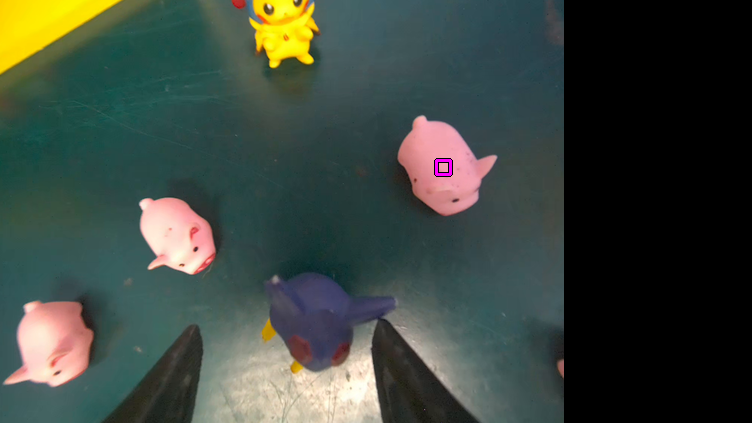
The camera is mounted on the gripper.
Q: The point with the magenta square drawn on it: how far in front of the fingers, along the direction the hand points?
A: Close to 5.6cm.
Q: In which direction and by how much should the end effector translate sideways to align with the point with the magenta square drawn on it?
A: 8.0cm right.
